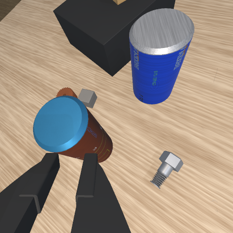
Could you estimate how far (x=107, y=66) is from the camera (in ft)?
0.88

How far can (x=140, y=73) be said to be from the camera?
18.7 centimetres

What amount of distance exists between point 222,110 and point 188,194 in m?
0.14

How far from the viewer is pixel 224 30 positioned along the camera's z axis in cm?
29.2

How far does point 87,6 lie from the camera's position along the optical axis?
26.0 centimetres

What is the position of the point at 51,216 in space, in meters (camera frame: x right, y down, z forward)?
(-0.101, 0.154, 0.214)

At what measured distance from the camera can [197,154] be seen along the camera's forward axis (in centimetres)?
22.0

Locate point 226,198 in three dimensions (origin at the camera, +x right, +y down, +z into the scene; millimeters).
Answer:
(139, 104, 197)

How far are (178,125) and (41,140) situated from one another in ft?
0.66

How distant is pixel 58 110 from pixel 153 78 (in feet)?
0.41

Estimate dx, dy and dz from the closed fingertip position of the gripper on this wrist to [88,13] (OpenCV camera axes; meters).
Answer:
(-0.017, -0.214, 0.151)

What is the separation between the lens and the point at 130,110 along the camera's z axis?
0.853ft

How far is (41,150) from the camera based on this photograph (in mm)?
256

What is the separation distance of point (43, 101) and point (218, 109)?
319mm

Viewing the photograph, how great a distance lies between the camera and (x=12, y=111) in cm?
29.9

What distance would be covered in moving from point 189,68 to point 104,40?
0.16 meters

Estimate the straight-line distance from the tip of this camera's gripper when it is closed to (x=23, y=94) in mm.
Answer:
288

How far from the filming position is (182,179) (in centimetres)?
21.1

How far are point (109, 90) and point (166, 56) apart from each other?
146 millimetres

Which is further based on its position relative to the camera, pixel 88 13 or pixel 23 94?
pixel 23 94

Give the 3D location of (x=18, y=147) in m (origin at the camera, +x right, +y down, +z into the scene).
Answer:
(-0.190, 0.060, 0.265)
